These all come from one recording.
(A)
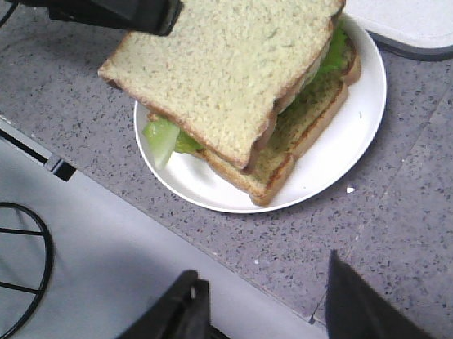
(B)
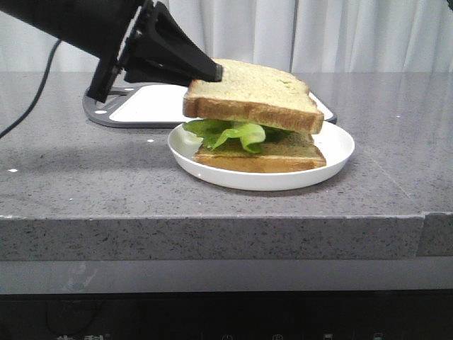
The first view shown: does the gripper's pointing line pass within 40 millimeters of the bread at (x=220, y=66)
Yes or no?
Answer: no
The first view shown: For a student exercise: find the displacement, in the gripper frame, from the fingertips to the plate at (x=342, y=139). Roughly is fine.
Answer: right 54 millimeters, then up 4 millimeters, then forward 175 millimeters
